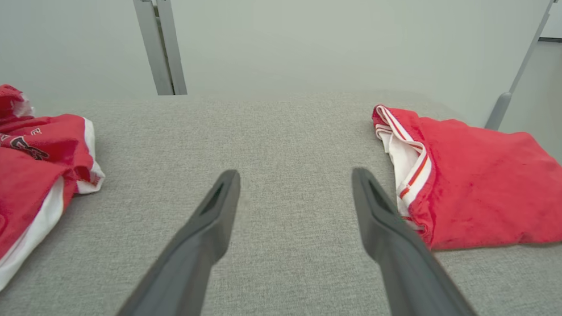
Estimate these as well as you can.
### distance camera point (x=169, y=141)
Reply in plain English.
The estimated depth of point (x=169, y=141) from the camera is 315 millimetres.

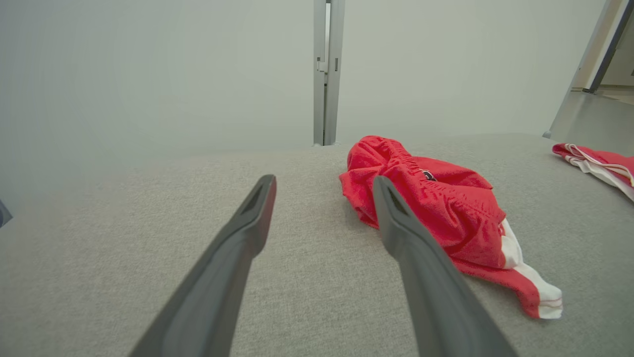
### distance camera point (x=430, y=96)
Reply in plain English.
The estimated depth of point (x=430, y=96) from the camera is 810 millimetres.

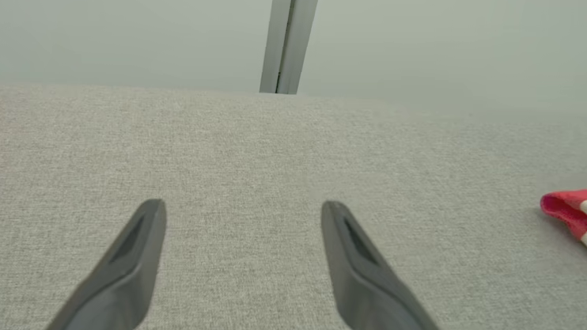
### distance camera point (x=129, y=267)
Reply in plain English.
The estimated depth of point (x=129, y=267) from the camera is 75 millimetres.

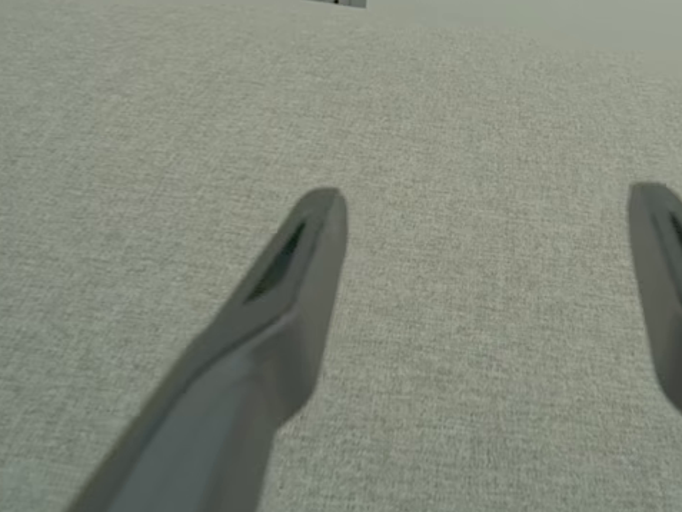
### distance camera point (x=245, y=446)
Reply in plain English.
The estimated depth of point (x=245, y=446) from the camera is 79 millimetres.

